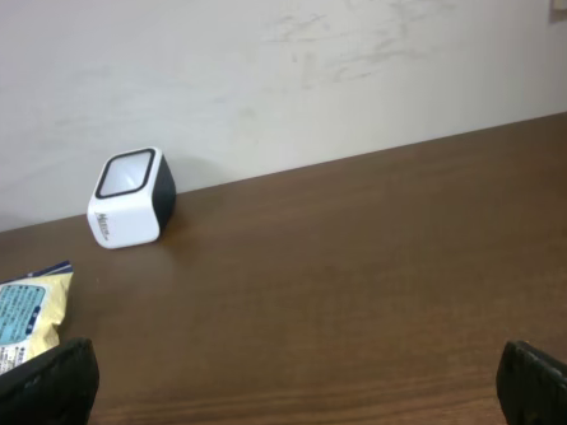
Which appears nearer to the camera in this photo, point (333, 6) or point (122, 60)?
point (333, 6)

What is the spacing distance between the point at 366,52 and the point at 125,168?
0.361 m

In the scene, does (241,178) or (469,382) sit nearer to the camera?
(469,382)

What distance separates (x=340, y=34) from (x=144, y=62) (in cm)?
26.8

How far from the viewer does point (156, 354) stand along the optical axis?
35.9 centimetres

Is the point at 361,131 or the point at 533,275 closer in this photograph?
the point at 533,275

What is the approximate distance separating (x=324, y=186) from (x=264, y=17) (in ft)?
0.768

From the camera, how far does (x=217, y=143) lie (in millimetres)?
620

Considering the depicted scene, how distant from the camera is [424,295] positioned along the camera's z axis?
34.0 cm

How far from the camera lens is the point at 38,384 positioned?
2.99 inches

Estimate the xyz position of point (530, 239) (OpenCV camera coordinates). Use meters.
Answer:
(0.225, 0.025, 0.367)

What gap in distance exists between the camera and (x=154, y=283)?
45.7cm

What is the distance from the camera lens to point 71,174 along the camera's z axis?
652 mm

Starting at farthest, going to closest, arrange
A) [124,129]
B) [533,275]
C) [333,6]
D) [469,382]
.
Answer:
[124,129]
[333,6]
[533,275]
[469,382]

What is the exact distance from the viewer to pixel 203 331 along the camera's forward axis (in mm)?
370

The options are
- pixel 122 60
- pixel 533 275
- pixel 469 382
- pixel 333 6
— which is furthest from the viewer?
pixel 122 60

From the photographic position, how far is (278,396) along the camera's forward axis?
0.959 feet

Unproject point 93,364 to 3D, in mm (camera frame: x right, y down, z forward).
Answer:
(-44, 35, 97)

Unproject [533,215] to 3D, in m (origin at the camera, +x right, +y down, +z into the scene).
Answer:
(0.246, 0.003, 0.398)

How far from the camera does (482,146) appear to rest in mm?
549

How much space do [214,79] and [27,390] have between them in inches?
21.57

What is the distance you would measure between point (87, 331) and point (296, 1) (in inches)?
17.85

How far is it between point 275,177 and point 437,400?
0.416m
